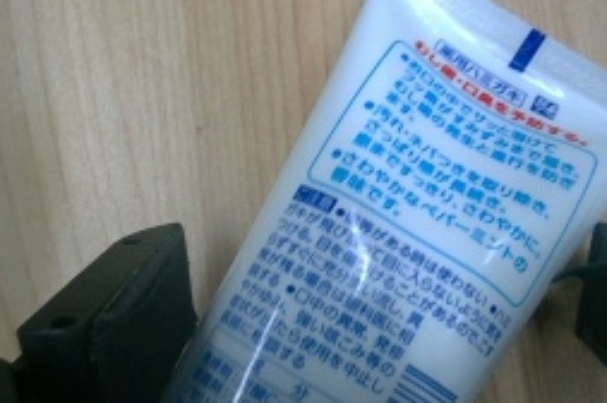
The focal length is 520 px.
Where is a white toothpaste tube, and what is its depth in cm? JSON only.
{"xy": [476, 142], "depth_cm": 9.4}
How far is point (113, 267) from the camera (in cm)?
7.6
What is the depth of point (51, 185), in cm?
10.7
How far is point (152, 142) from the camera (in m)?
0.107
